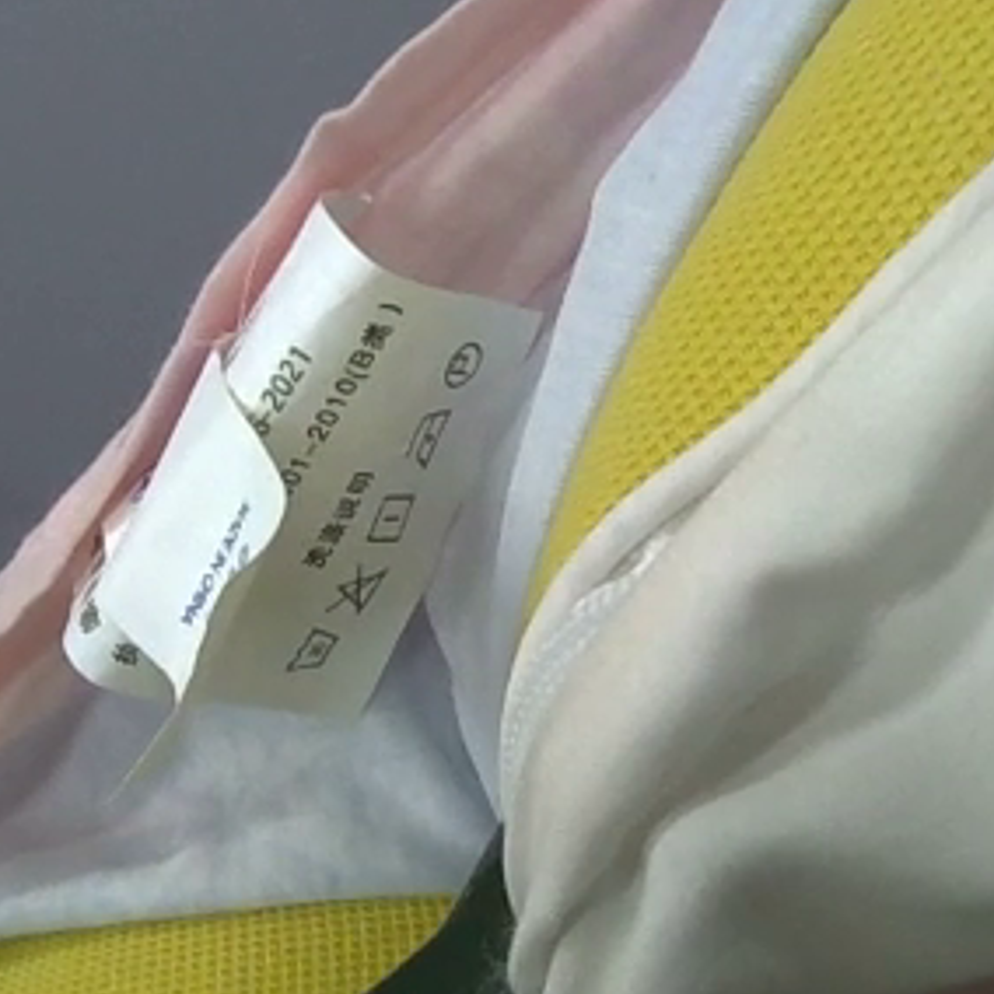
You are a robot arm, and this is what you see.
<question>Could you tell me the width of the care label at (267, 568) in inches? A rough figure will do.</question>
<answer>1 inch</answer>
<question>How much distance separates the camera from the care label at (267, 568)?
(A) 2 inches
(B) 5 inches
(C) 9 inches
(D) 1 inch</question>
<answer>(B)</answer>
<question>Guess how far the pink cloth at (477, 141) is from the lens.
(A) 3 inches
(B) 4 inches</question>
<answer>(B)</answer>
